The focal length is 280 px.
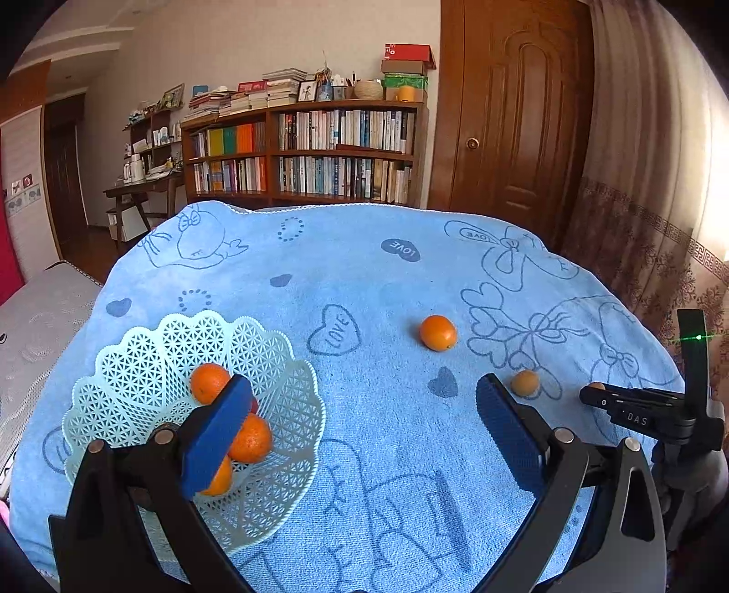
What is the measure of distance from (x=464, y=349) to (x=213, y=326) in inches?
10.32

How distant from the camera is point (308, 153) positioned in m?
1.32

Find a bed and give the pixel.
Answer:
[41,319]

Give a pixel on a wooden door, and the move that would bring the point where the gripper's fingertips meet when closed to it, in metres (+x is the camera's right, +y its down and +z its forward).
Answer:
[515,114], offset (0.794, -0.985, 0.921)

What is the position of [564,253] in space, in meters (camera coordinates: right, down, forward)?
(1.028, -0.228, 1.139)

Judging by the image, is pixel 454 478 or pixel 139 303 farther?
pixel 139 303

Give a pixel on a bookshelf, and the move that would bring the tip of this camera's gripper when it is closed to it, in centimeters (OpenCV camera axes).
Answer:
(318, 151), offset (-22.1, -79.9, 117.4)

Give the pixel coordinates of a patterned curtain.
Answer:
(647,205)

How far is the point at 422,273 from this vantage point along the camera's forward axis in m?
0.41

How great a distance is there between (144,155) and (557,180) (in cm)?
317.9

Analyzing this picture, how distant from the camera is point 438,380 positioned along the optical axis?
259mm

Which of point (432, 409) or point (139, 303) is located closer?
point (432, 409)

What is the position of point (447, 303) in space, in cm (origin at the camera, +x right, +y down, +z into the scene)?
(11.3, 0.6, 35.8)

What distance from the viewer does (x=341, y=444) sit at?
198 mm

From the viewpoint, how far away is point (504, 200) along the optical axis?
1317mm

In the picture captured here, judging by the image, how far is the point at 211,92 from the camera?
4.025 feet

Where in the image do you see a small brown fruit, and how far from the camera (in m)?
[524, 382], 0.232 m

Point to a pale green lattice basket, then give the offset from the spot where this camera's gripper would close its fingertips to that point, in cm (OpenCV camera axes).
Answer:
(136, 365), offset (-21.1, 2.8, 6.4)

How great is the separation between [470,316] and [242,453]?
0.980ft

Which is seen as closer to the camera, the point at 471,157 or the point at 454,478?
the point at 454,478

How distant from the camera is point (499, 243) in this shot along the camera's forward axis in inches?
21.39

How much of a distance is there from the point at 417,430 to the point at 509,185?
1.48m

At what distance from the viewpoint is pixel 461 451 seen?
194 millimetres
